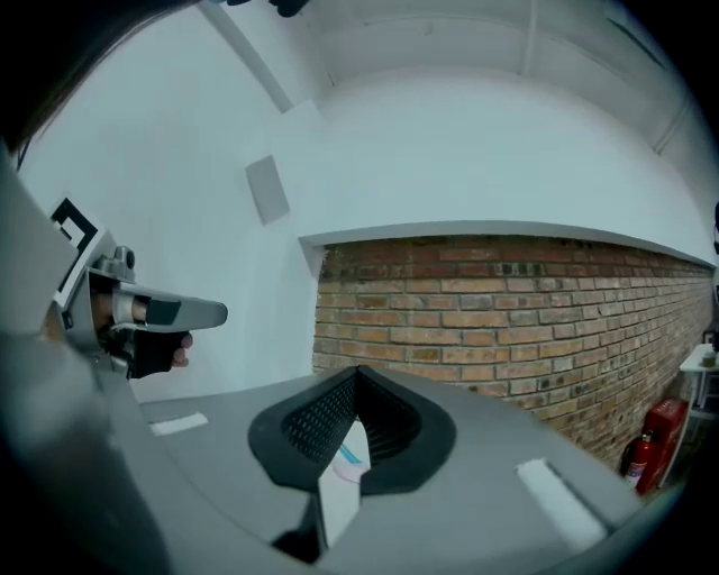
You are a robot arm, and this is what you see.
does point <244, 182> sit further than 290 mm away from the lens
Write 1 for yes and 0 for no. 1
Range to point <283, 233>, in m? 0.553
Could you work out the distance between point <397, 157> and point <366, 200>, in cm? 22.1
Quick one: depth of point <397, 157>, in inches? 21.0
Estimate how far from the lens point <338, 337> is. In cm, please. 61.7
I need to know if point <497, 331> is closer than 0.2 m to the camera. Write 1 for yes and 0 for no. 0
